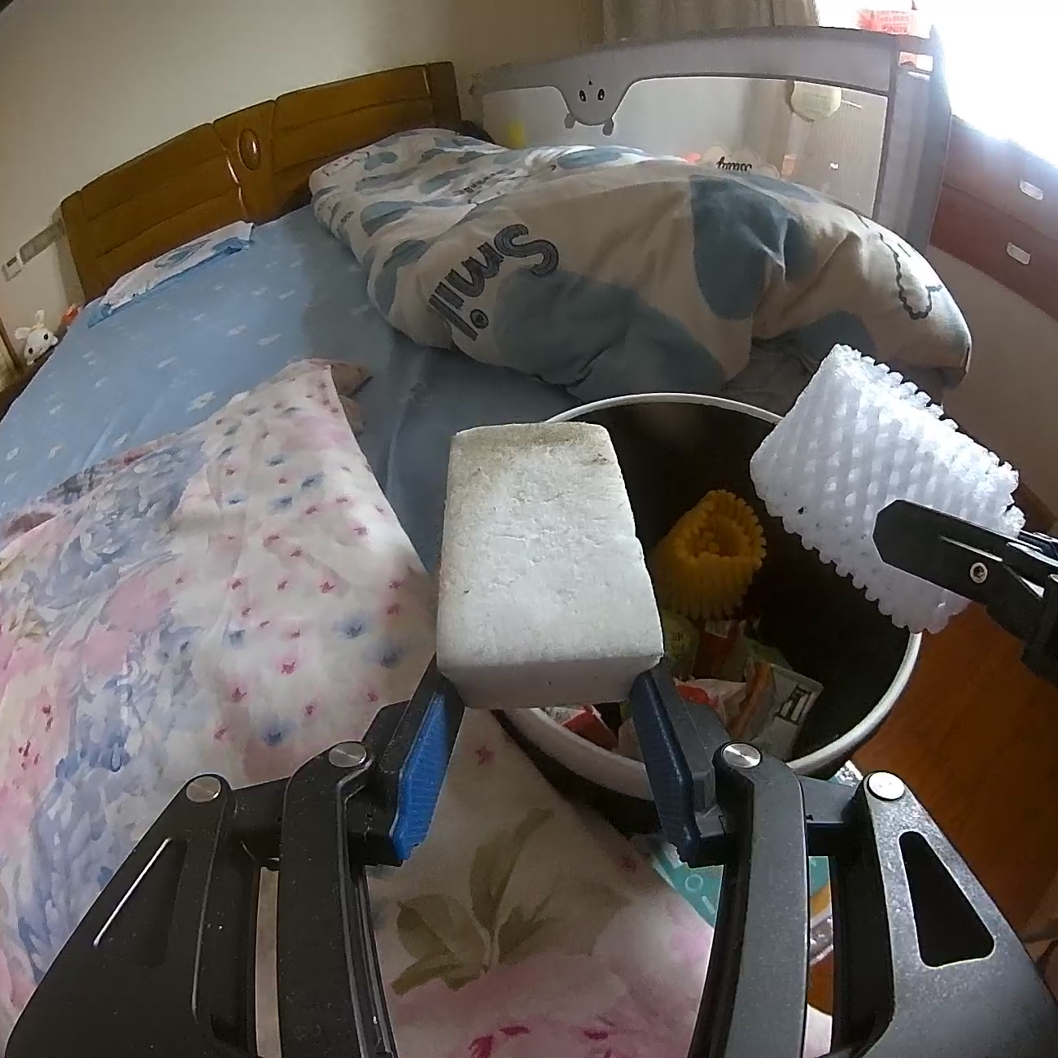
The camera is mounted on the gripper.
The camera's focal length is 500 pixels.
### Determine whether the trash bin or the floral quilt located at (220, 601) is closer to the camera.
The floral quilt.

### What is the direct line distance between the trash bin located at (681, 446) and the white foam block located at (546, 589)? (Unit: centimeters)
18.7 cm.

### What's the actual width across the white foam block located at (546, 589)? (Unit: centimeters)
4.7 cm.

### Where along the depth axis is the white foam block located at (546, 589), counting from the camera? (Unit: centimeters)
11.0 cm.

